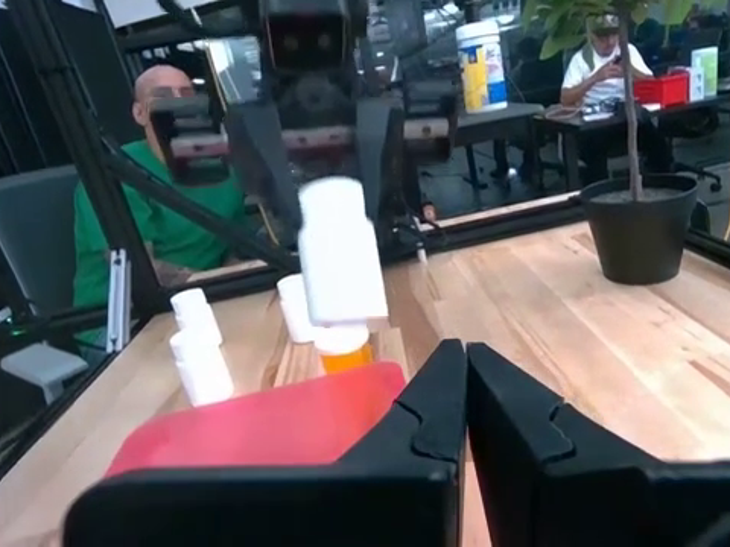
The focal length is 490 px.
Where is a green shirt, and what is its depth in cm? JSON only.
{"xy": [187, 248], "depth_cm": 142.0}
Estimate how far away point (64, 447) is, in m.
0.457
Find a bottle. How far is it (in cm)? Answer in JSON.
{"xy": [335, 237], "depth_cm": 24.4}
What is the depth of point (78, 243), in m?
1.341
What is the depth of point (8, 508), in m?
0.388
